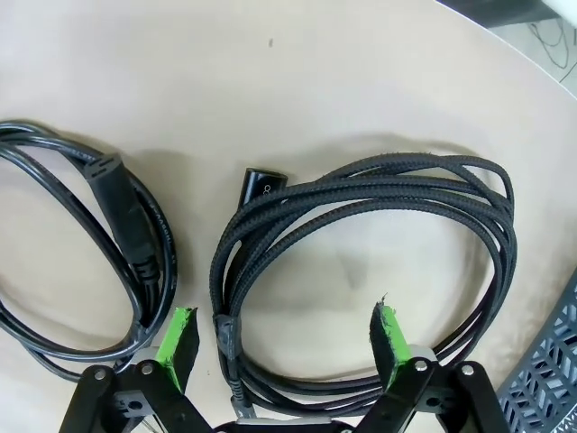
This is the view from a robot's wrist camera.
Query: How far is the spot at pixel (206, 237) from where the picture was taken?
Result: 0.149 m.
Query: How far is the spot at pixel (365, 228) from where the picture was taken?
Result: 0.151 m.
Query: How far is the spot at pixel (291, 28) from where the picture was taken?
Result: 0.118 m.
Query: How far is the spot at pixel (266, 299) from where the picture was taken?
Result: 0.162 m.
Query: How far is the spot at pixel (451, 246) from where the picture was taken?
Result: 0.158 m.
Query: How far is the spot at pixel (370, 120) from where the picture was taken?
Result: 0.134 m.
